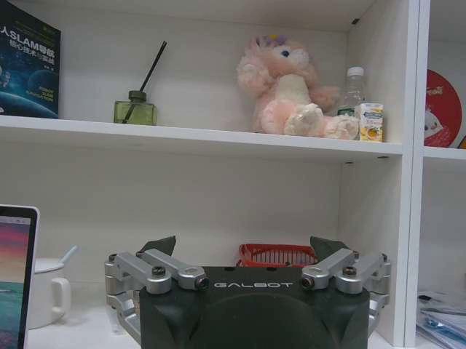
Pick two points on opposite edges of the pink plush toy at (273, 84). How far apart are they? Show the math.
Actual size ≈ 21.8 cm
Edge pixels: (238, 82), (338, 89)
Apparent size = √((338 - 238)² + (89 - 82)²) = 100 px
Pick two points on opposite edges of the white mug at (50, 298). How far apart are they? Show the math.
Actual size ≈ 10.5 cm
Edge pixels: (47, 324), (56, 259)
Apparent size = √((56 - 47)² + (324 - 259)²) = 66 px
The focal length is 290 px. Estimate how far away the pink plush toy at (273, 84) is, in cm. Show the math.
Depth = focal length · actual size / apparent size = 290 · 21.8 / 100 = 63.2 cm
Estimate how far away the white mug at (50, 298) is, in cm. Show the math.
Depth = focal length · actual size / apparent size = 290 · 10.5 / 66 = 46.1 cm
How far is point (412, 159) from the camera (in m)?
0.483
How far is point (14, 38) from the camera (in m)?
0.577
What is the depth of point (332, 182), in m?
0.716
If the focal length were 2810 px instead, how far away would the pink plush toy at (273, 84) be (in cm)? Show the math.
Depth = focal length · actual size / apparent size = 2810 · 21.8 / 100 = 612.6 cm
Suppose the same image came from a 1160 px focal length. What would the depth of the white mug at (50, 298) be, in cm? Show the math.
Depth = focal length · actual size / apparent size = 1160 · 10.5 / 66 = 184.5 cm
